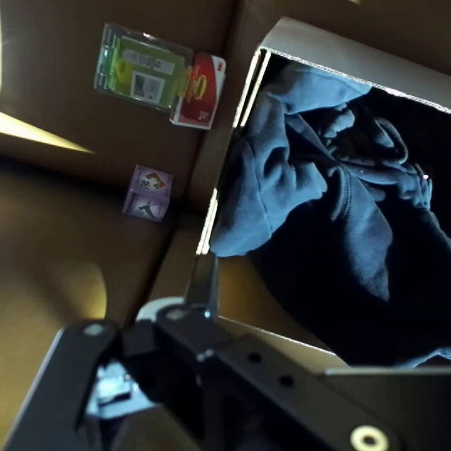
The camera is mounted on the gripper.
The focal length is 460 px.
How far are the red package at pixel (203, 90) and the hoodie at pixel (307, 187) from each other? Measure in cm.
Around 32.1 cm.
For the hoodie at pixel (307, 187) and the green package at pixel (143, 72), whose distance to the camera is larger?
Farther: the green package
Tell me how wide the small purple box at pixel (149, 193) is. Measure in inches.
2.6 in or so.
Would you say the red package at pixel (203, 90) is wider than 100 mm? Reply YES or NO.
NO
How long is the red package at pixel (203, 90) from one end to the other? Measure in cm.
Roughly 11.2 cm.
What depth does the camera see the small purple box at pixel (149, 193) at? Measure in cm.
Maybe 73.3 cm.
